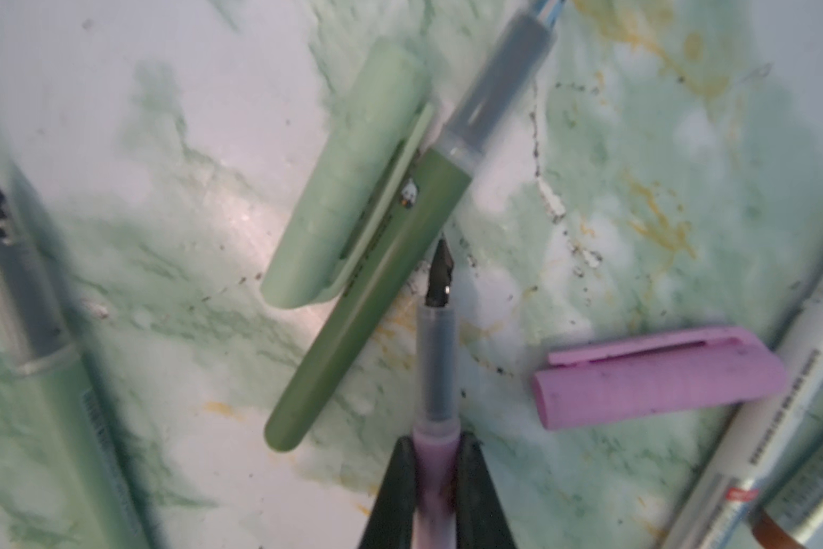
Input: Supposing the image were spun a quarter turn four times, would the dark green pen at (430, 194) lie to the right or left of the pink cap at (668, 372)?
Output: left
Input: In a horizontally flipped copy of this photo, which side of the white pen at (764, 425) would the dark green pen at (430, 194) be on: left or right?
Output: right
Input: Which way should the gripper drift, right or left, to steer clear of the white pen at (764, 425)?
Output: left
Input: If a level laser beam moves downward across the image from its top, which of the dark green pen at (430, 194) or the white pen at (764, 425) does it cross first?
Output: the dark green pen
